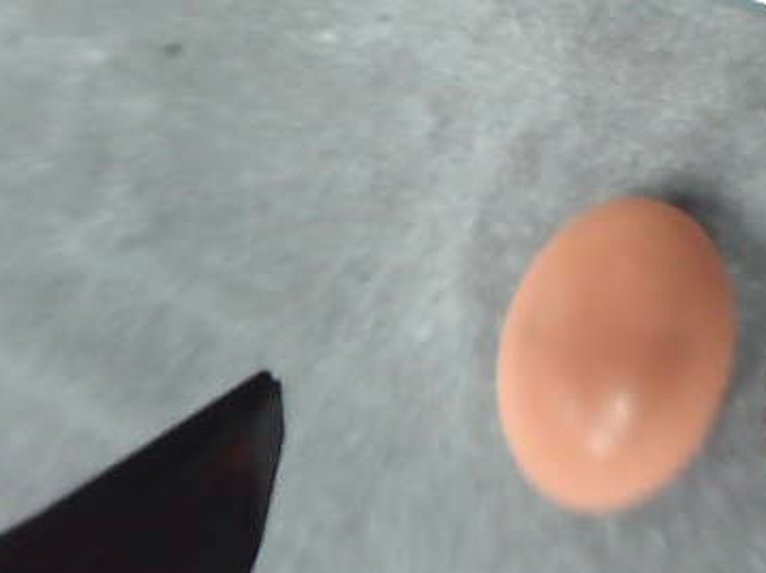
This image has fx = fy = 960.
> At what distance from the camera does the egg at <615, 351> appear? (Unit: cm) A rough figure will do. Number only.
17
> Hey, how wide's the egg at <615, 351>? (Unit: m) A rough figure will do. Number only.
0.04
